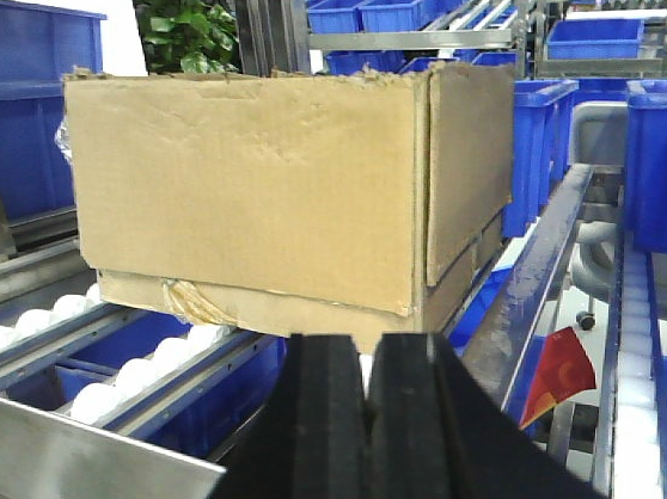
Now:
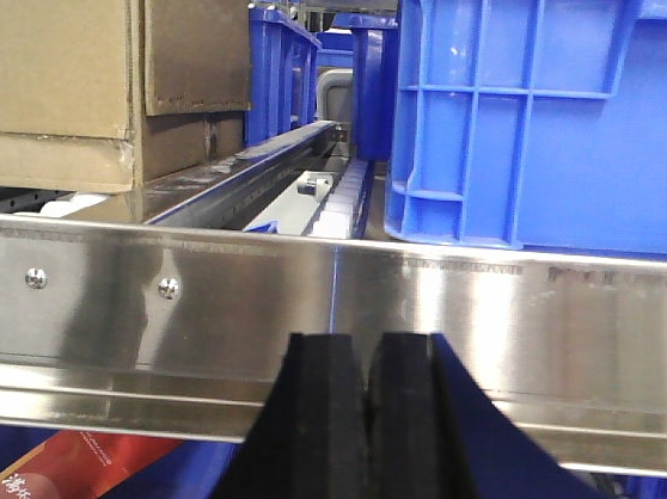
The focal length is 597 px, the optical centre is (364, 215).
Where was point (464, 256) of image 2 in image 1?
out of view
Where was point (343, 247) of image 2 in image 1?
out of view
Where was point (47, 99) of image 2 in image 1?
[337, 271]
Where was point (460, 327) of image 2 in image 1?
out of view
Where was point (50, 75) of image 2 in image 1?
[341, 251]
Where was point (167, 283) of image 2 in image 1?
out of view
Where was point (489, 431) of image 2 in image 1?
on the gripper
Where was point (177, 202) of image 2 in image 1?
hidden
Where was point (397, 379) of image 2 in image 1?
on the gripper
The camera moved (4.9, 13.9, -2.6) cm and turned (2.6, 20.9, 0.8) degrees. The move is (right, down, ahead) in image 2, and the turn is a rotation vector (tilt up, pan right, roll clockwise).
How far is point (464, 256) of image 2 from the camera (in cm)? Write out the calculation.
In image 1: out of view, so can't triangulate
Estimated depth: about 25.9 cm
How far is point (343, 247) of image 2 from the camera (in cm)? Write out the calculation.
In image 1: out of view, so can't triangulate
Estimated depth: about 25.6 cm
